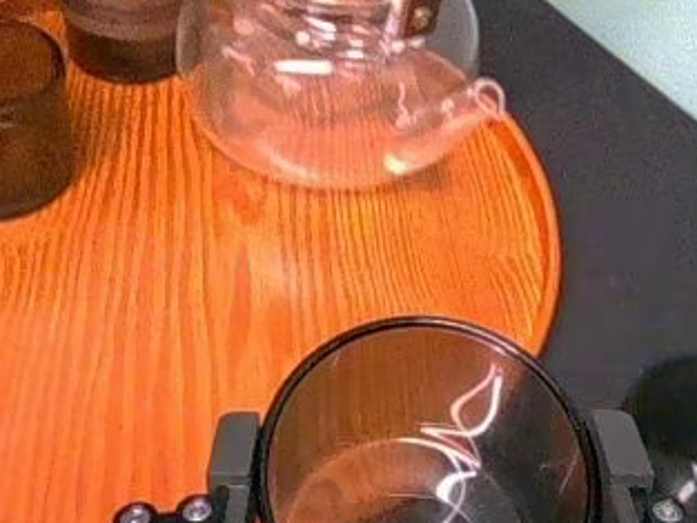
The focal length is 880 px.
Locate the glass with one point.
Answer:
(424, 477)

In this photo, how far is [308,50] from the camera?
14.41 inches

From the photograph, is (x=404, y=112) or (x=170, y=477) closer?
(x=170, y=477)

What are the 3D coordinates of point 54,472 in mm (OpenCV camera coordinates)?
(-97, 69, 303)

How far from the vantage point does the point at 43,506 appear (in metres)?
0.29

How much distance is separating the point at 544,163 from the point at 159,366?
0.717 feet

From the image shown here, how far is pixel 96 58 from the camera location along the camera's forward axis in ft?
1.43

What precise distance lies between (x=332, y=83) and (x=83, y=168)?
0.405 feet

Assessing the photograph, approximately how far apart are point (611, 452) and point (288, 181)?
0.835 ft

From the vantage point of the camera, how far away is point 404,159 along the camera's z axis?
0.38 metres

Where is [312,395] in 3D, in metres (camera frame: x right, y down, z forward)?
(-0.007, 0.028, 0.191)

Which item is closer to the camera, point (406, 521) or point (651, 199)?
point (406, 521)

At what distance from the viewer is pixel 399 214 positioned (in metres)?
0.40

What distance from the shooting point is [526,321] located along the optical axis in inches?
14.34

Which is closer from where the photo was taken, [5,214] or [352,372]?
[352,372]

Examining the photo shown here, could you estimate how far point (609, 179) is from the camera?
0.44 metres

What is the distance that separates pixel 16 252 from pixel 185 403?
103mm

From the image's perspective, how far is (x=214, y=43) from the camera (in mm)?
387
